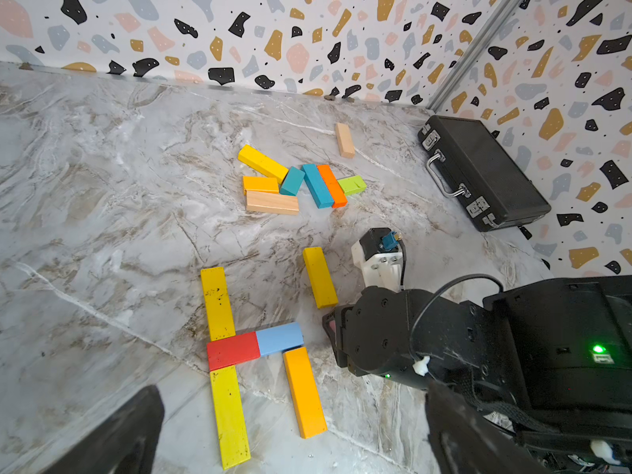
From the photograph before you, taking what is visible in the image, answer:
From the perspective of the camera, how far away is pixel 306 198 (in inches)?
19.37

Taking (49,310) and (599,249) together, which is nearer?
(49,310)

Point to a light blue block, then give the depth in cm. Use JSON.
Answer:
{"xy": [280, 338], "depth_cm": 33.4}

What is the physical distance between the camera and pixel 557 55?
2.190 ft

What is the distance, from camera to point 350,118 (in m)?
0.68

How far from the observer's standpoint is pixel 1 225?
28.6 cm

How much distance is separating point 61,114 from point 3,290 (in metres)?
0.27

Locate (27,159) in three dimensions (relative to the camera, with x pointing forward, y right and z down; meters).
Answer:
(0.335, -0.399, -0.100)

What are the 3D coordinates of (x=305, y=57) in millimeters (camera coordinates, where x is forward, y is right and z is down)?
(627, -28, -386)

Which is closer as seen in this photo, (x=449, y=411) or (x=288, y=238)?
(x=449, y=411)

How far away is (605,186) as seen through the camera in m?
0.63

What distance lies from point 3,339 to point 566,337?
47.0 cm

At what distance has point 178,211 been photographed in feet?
1.25

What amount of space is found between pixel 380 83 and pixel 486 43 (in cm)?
28.7

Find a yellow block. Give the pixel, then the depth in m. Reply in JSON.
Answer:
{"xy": [217, 303], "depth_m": 0.325}

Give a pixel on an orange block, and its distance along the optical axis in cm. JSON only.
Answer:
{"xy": [304, 392], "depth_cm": 31.3}

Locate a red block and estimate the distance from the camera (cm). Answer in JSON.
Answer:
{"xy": [233, 350], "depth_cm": 30.5}

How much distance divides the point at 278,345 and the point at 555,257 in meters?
0.73

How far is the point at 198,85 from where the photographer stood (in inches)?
21.47

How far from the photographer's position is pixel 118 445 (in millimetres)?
65

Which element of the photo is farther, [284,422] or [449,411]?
[284,422]
